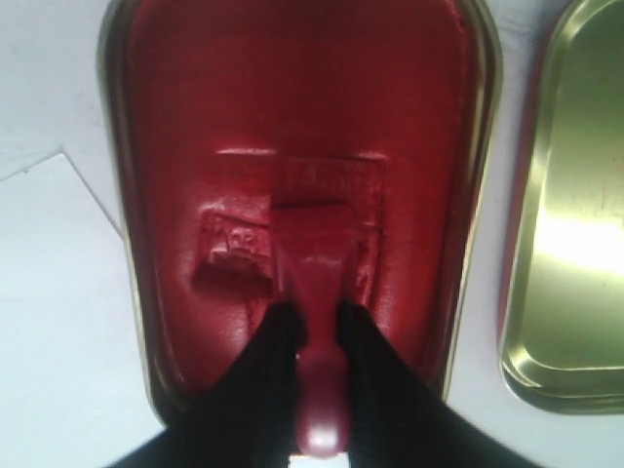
Query: Is it the case that point x=173, y=405 is closer to the camera than point x=302, y=200?
Result: No
Query: How far back from the lens is point x=233, y=311?
Result: About 12 cm from the camera.
Query: Tell me how far it is between point x=233, y=311 and point x=161, y=334.
Result: The distance is about 2 cm.
Query: For this image, is the camera closer to point x=205, y=57 or not, when compared with point x=161, y=334?
Result: Yes
Query: Please report the distance between the lens and point x=404, y=108.
Result: 10 cm, roughly.
Query: Report the depth value at point x=213, y=147.
Result: Maybe 11 cm.
Query: how far away is point x=173, y=405 from point x=302, y=200
Result: ~7 cm
Query: How far is point x=205, y=57 from point x=404, y=108?
Result: They're about 4 cm apart.
